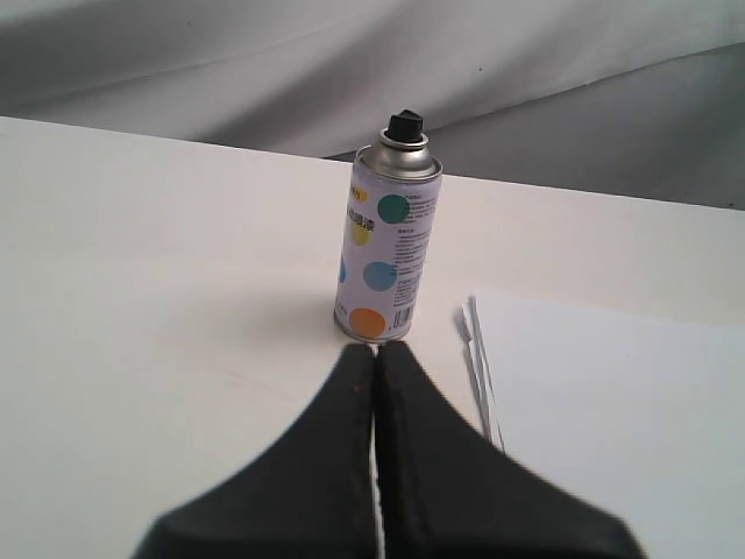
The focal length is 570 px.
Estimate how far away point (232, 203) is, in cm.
56.6
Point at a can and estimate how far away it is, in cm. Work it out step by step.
Location: (387, 249)
Edges: (346, 218), (430, 235)
Apparent span = √((430 − 346)² + (235 − 218)²) = 86 px
Actual span ≈ 5.7 cm
Distance = focal length × actual span ÷ apparent span = 570 × 5.7 ÷ 86 = 37.8 cm
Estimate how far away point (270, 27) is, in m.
0.85
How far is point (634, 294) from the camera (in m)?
0.52
